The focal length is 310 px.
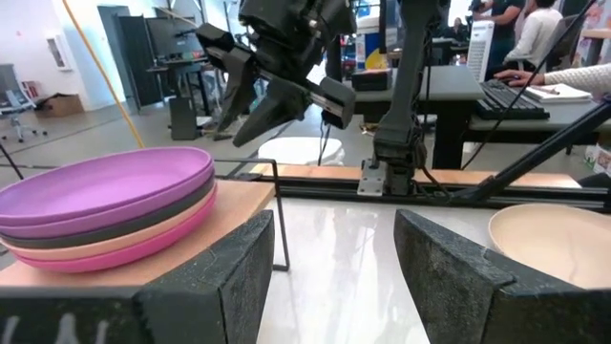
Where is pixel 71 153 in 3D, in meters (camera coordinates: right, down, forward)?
(-2.755, -0.246, 3.555)

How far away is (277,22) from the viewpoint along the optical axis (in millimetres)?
261

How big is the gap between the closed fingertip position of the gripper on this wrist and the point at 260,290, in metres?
0.036

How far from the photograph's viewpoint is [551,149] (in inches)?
20.69

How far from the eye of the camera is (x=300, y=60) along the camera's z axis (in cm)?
30.6

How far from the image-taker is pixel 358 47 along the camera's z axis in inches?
41.44

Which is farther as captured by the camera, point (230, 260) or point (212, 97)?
point (212, 97)

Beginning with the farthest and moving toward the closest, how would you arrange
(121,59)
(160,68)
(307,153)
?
(121,59) → (160,68) → (307,153)

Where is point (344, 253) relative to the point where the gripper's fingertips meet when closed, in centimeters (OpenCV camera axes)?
(4.7, 10.7, 38.3)

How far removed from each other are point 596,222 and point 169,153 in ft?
2.055

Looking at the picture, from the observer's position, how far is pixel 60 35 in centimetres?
472.0

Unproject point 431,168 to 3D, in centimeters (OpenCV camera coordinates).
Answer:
(35.8, -1.7, 89.8)

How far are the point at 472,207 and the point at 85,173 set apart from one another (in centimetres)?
61.0

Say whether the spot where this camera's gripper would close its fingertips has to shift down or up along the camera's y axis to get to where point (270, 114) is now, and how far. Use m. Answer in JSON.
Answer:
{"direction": "up", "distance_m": 0.079}

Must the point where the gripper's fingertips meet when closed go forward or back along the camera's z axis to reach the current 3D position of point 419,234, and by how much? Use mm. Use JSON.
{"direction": "back", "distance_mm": 24}

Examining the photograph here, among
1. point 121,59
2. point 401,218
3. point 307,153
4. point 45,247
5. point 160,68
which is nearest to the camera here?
point 401,218

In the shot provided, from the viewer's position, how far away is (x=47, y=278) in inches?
10.70

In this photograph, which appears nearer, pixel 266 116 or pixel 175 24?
pixel 266 116

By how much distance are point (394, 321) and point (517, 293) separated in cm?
36.2

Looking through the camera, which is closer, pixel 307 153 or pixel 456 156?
pixel 456 156

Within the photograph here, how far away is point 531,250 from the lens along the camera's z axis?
0.454 meters

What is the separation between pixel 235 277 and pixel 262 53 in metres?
0.280

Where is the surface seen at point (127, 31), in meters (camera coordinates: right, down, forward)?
(-2.728, -2.167, 4.621)

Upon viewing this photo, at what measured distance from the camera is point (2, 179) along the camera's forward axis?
305.2cm

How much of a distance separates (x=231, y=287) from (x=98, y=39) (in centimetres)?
601.6

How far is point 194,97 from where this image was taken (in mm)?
3969

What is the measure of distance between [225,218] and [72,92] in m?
6.161
